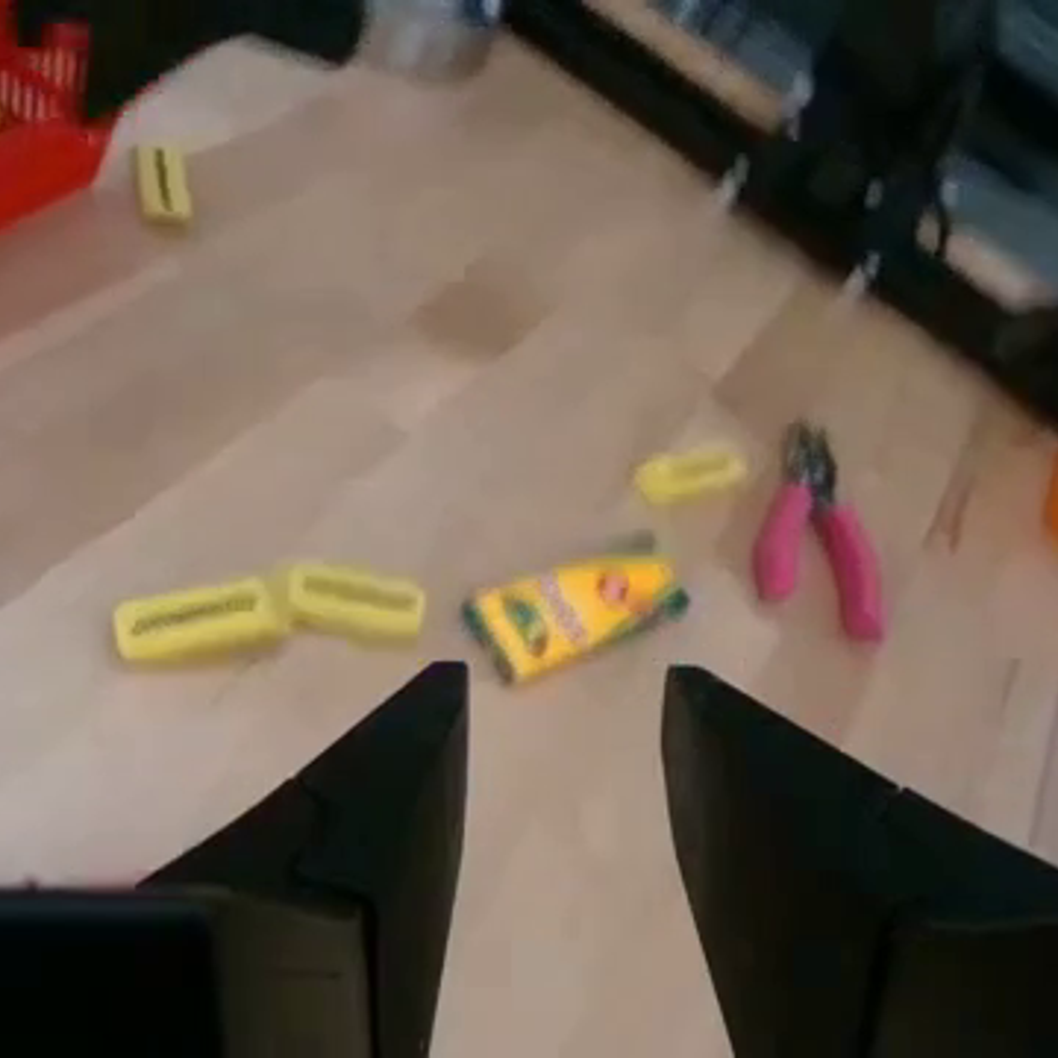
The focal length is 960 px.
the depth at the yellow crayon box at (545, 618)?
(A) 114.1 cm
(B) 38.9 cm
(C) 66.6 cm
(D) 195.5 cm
(B) 38.9 cm
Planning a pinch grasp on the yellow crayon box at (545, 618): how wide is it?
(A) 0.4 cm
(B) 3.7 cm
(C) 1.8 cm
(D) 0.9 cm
(B) 3.7 cm
